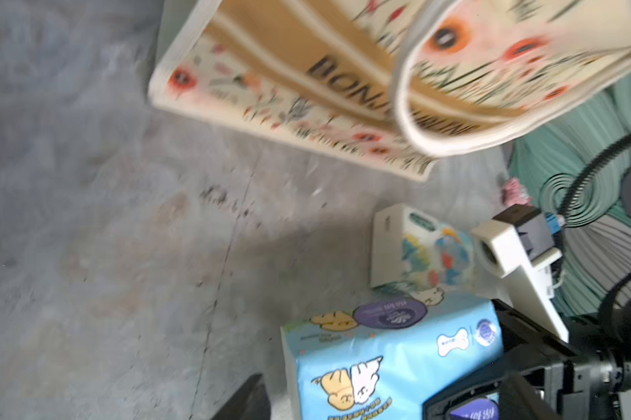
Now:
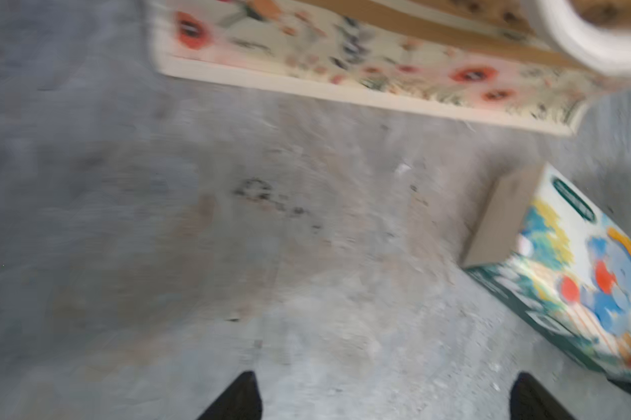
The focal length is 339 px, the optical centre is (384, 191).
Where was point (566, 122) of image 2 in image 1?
[421, 173]
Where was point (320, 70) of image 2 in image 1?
[266, 118]
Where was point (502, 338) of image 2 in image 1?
hidden
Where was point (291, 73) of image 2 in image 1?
[245, 117]
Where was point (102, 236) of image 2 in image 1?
[103, 216]
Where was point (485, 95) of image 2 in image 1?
[372, 149]
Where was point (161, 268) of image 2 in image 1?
[146, 243]
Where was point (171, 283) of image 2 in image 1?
[154, 254]
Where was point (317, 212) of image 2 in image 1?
[259, 214]
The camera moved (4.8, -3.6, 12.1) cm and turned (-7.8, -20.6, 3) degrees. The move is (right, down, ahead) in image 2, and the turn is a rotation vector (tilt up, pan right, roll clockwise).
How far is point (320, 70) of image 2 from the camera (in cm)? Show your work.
Same point in image 1: (266, 118)
Lens distortion: small, but non-square pixels can throw off triangulation
Estimated depth ≈ 22.5 cm
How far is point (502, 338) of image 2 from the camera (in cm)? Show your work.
Same point in image 1: hidden, so can't triangulate
Estimated depth ≈ 27.0 cm
